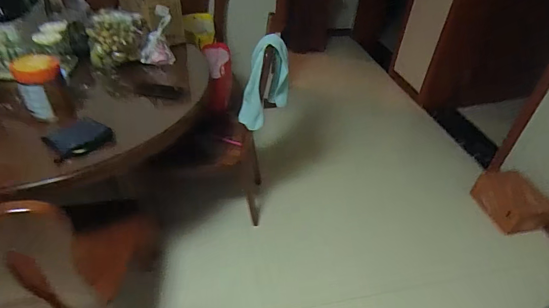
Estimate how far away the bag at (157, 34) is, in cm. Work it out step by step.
Edges: (157, 4), (157, 64)
True span: about 26.8 cm
Apparent span = 64 - 4 = 60 px
Focal length: about 350 px
Depth = focal length * true span / apparent span = 350 * 26.8 / 60 = 156.3 cm
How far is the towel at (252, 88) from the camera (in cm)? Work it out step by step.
Edges: (277, 33), (256, 130)
True span: about 38.6 cm
Apparent span = sqrt((277 - 256)^2 + (130 - 33)^2) = 99 px
Depth = focal length * true span / apparent span = 350 * 38.6 / 99 = 136.5 cm
